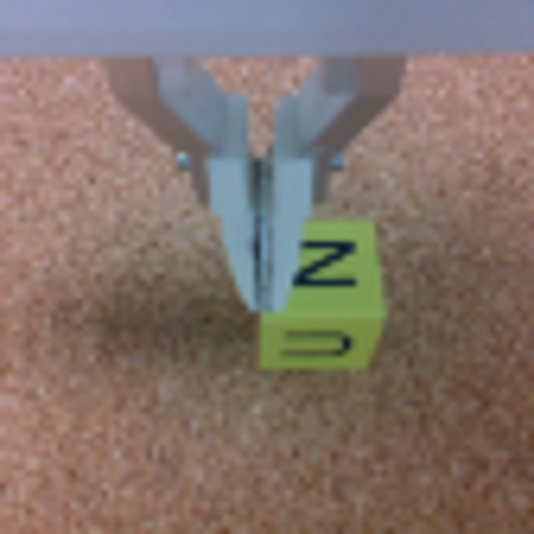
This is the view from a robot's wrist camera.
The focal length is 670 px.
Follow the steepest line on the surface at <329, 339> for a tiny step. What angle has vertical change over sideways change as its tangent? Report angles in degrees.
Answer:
89 degrees
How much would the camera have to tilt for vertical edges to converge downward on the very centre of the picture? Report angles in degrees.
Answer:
33 degrees
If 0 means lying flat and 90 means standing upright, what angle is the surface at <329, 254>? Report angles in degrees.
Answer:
3 degrees
